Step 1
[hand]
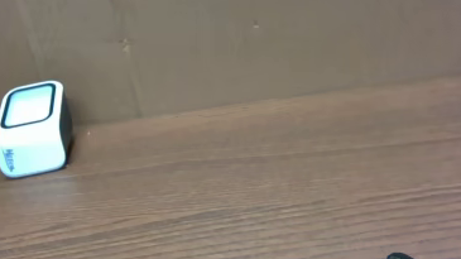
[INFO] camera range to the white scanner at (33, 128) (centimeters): 50.0
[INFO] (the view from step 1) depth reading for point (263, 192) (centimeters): 42.3
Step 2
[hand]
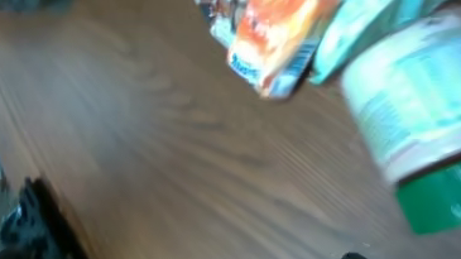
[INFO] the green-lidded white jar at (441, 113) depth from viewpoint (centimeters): 17.2
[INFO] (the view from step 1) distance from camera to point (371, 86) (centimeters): 62.1
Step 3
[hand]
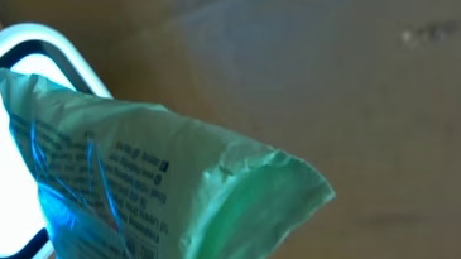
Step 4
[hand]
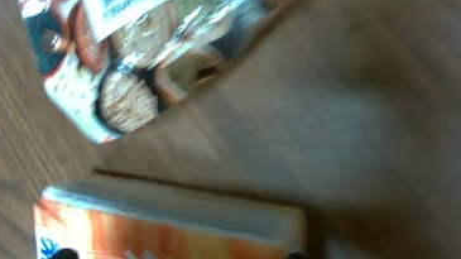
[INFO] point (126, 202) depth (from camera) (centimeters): 11.4
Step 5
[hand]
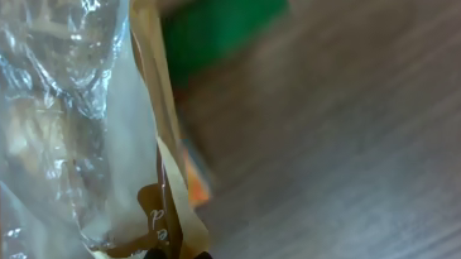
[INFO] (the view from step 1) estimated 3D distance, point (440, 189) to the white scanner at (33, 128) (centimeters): 45.8
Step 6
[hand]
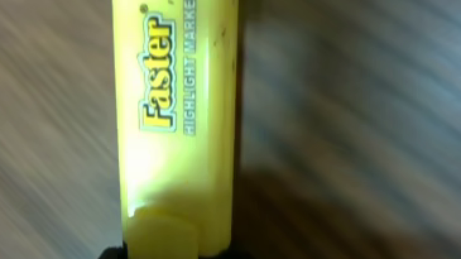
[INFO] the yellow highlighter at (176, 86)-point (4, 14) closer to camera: yellow highlighter at (176, 86)
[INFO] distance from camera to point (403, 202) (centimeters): 8.7
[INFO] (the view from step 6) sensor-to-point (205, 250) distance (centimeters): 7.9
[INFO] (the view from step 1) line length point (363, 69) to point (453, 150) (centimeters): 20.2
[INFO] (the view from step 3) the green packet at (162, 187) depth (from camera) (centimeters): 7.5
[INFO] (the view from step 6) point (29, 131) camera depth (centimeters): 10.3
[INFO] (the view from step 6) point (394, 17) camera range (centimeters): 8.0
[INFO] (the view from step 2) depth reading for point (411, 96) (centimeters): 17.9
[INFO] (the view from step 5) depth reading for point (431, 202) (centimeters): 23.8
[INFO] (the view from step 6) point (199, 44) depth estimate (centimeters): 7.1
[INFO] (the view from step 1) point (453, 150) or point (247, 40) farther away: point (247, 40)
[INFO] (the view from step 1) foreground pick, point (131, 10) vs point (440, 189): point (440, 189)
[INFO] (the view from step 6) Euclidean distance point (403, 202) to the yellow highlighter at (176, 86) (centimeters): 5.2
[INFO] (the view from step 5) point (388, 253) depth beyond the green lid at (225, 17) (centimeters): 3.5
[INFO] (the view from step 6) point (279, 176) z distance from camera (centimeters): 9.2
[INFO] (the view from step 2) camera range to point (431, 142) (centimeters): 17.3
